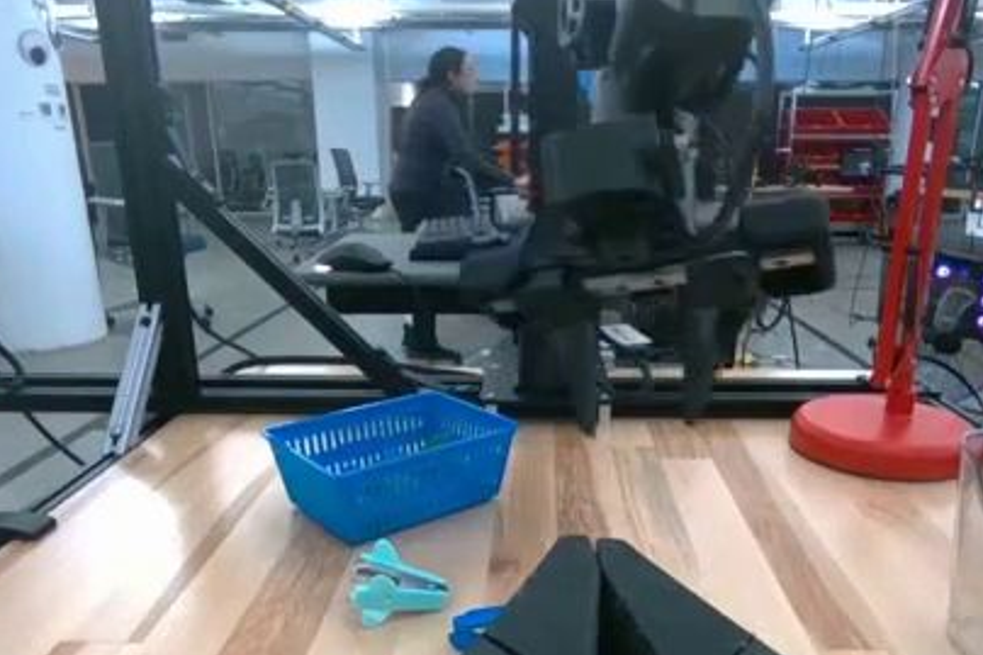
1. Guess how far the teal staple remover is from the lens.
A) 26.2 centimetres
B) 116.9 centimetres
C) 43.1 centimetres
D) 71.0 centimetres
C
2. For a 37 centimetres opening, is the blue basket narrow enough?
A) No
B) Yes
B
